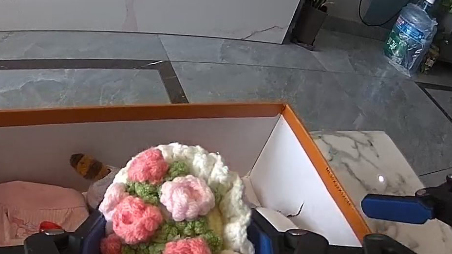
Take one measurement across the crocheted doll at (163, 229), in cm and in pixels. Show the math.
Real size ~ 4.8 cm
Edges: (106, 233), (248, 224)
Size in pixels = sqrt((248 - 106)**2 + (233 - 224)**2) = 142 px
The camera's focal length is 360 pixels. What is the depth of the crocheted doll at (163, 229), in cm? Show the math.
Distance = focal length * real size / size in pixels = 360 * 4.8 / 142 = 12.2 cm
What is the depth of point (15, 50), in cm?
116.7
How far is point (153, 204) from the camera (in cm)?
12.1
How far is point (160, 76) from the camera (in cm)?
124.0
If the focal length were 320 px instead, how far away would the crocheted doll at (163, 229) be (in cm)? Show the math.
Distance = focal length * real size / size in pixels = 320 * 4.8 / 142 = 10.8 cm
